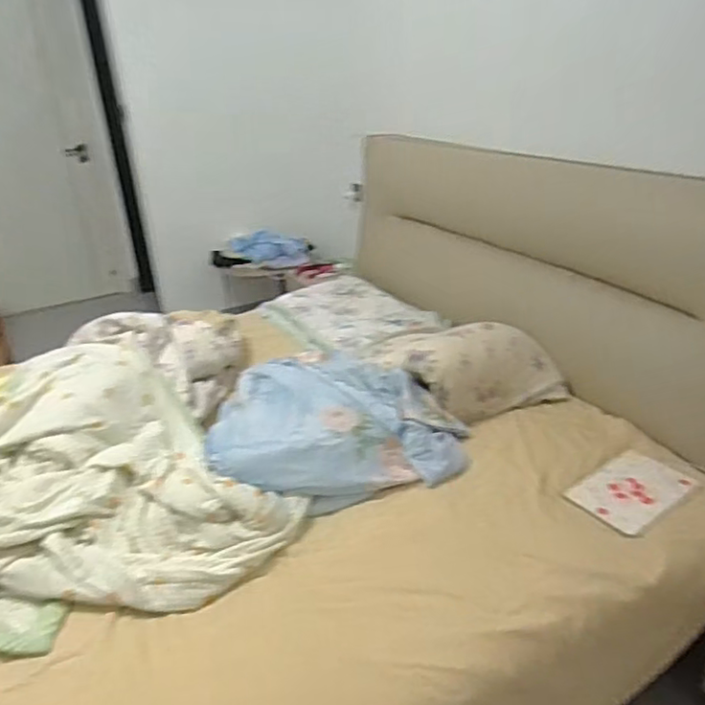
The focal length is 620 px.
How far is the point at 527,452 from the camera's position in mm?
1553

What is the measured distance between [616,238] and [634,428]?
1.731 ft

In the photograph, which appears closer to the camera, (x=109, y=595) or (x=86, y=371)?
(x=109, y=595)

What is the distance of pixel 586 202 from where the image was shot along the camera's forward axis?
1806mm

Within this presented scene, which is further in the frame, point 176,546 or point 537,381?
point 537,381

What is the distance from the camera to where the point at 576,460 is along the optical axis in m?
1.51

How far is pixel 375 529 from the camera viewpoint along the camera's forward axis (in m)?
1.34

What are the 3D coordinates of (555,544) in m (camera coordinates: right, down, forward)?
(0.417, 0.396, 1.269)

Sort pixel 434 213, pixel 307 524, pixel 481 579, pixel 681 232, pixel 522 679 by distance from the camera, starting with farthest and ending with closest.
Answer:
1. pixel 434 213
2. pixel 681 232
3. pixel 307 524
4. pixel 481 579
5. pixel 522 679

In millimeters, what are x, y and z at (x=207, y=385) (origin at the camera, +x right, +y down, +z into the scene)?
(-432, 98, 1834)

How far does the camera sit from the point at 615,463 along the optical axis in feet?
4.80

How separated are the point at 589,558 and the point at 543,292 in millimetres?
988

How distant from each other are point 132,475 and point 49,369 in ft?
1.41

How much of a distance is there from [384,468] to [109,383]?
2.348ft

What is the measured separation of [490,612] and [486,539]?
16.1 centimetres

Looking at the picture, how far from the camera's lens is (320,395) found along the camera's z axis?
161.8 centimetres

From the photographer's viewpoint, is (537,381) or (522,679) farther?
(537,381)

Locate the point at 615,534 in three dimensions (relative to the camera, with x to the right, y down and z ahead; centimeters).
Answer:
(55.0, 38.2, 128.9)

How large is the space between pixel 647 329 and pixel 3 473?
1612 millimetres

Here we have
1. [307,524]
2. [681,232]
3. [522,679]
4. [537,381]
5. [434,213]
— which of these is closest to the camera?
[522,679]

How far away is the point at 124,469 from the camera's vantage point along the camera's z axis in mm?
1341

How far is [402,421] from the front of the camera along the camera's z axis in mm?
1555

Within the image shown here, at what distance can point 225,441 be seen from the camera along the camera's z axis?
156.2 centimetres
